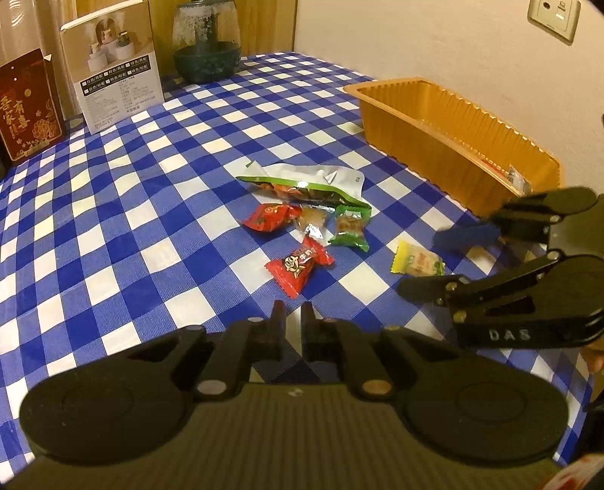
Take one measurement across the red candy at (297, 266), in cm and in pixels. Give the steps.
True size ≈ 3.9 cm
Edge pixels: (278, 283), (322, 247)
Size in the image = √((322 − 278)² + (283 − 247)²) = 57 px
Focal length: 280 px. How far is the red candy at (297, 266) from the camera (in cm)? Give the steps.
Depth = focal length × true size ÷ size in the image = 280 × 3.9 ÷ 57 = 19.2 cm
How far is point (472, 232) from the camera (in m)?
0.172
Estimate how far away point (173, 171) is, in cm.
26.5
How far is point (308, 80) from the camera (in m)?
0.457
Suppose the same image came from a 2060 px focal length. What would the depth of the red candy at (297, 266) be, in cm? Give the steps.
Depth = focal length × true size ÷ size in the image = 2060 × 3.9 ÷ 57 = 140.9 cm
